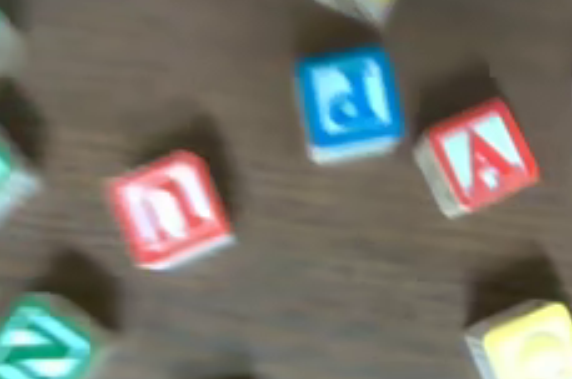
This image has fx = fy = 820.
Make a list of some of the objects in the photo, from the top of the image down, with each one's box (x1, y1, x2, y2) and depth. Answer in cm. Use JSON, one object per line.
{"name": "blue letter cube", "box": [297, 45, 405, 165], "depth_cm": 27.0}
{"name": "red letter cube", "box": [415, 97, 540, 217], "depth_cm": 27.1}
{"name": "red letter cube", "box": [107, 152, 232, 269], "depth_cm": 26.2}

